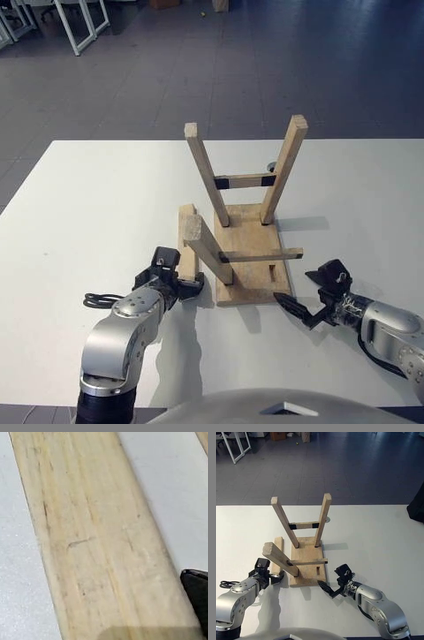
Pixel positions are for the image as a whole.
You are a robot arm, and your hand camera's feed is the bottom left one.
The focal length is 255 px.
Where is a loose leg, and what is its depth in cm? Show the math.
Pixel: (91, 559)
Endpoints: (39, 548), (153, 519)
Apparent span = √((153 − 39)² + (548 − 519)²) = 118 px
True span ≈ 3.6 cm
Distance = focal length × true span / apparent span = 255 × 3.6 / 118 = 7.8 cm
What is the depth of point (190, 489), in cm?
11.8
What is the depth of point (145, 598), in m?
0.071
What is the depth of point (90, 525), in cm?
7.7
